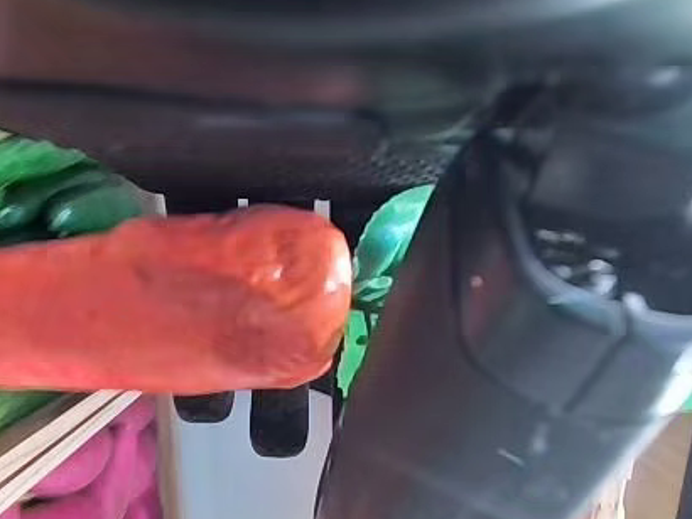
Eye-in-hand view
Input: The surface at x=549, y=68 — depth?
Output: 4.7 centimeters
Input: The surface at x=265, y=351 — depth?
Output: 8.5 centimeters
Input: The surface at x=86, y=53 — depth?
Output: 4.7 centimeters
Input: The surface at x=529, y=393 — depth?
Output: 5.1 centimeters
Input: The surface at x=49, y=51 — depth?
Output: 4.7 centimeters
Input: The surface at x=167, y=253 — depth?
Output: 8.7 centimeters
